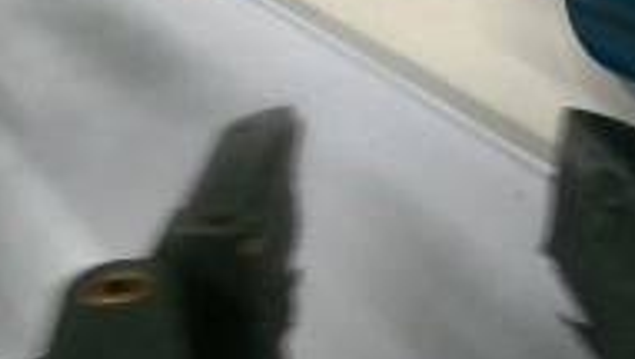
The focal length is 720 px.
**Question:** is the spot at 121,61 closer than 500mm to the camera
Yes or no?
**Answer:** Yes

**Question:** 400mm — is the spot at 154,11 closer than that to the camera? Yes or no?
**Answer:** Yes

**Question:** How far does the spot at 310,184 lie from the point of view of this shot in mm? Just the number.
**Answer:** 186

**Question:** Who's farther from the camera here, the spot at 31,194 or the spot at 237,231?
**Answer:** spot at 31,194

